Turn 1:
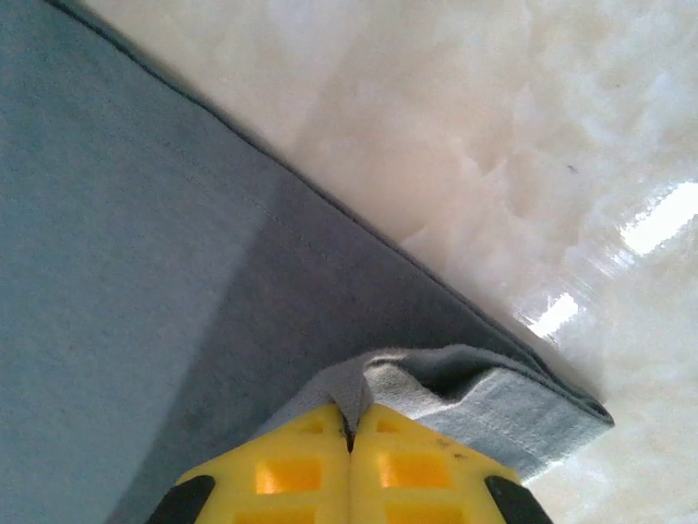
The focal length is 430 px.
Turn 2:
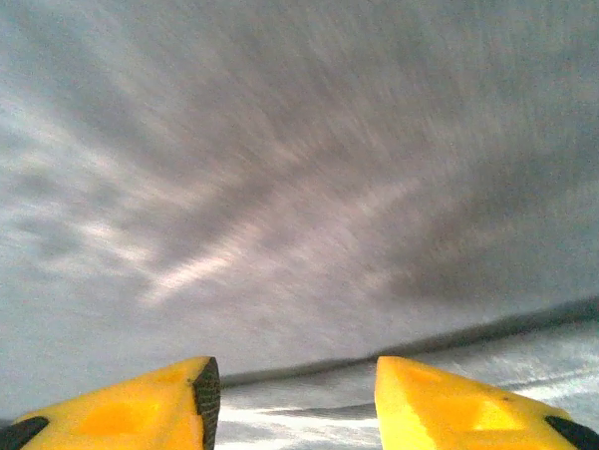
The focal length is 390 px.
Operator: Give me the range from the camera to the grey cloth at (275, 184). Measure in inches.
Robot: About 4 inches
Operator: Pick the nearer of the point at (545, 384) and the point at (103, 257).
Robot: The point at (545, 384)
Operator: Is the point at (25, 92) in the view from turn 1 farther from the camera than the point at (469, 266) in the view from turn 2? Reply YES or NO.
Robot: YES
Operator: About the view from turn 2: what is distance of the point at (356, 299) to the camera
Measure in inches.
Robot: About 4 inches
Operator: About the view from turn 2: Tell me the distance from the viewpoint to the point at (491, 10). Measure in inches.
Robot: About 3 inches
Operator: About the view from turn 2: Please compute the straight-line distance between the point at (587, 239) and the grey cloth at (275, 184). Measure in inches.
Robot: About 3 inches
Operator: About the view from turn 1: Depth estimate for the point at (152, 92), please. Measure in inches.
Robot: About 5 inches
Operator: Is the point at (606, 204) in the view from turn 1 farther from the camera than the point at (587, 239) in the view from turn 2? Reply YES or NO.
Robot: YES
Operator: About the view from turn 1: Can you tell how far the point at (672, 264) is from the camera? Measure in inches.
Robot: About 5 inches
